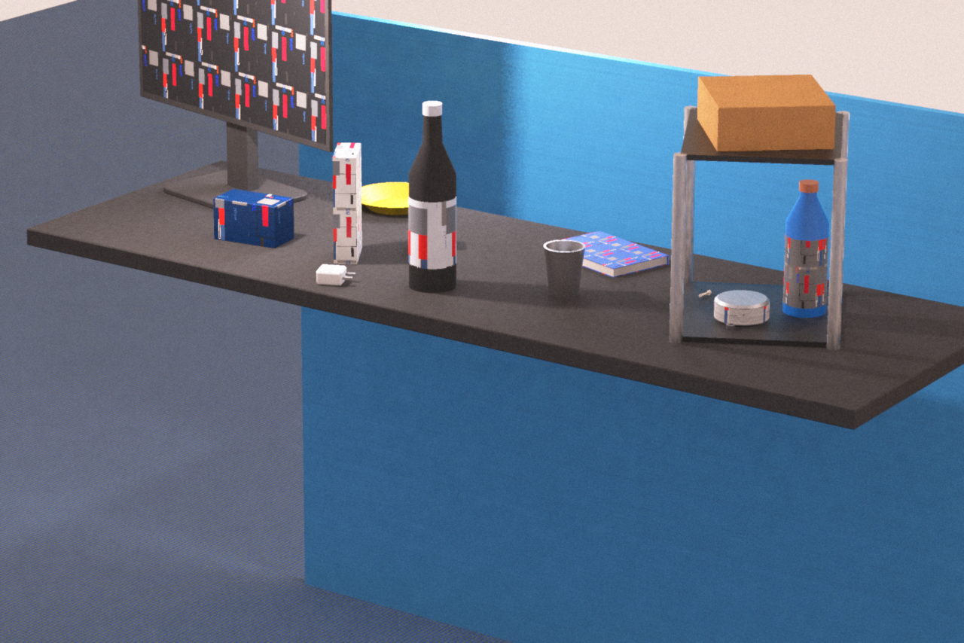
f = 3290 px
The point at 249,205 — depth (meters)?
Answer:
~5.45 meters
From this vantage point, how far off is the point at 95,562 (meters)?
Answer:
~6.56 meters
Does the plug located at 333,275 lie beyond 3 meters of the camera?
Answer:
yes
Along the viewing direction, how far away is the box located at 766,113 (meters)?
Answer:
~4.92 meters
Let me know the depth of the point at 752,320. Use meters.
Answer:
~5.04 meters
